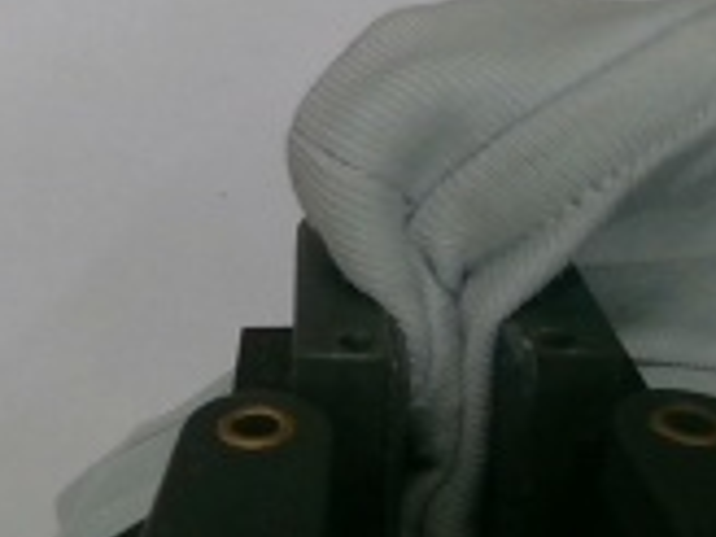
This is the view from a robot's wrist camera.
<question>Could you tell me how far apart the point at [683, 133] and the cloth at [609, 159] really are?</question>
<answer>Approximately 0.8 cm</answer>
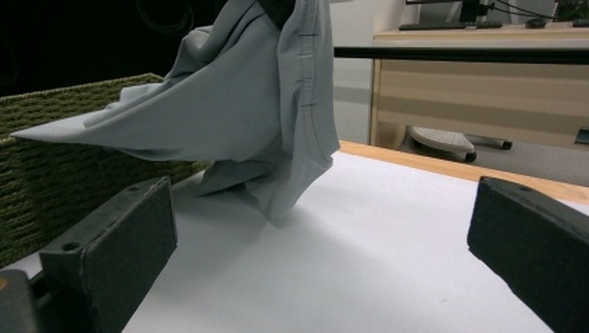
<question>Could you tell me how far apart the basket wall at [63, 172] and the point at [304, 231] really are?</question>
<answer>Approximately 26.6 cm</answer>
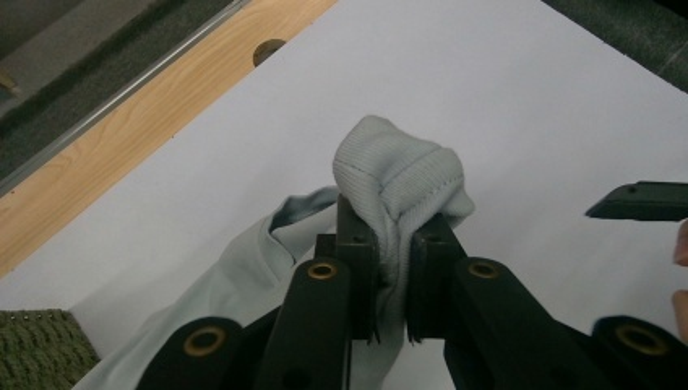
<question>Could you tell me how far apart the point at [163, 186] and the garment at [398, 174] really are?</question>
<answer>Approximately 32.9 cm</answer>
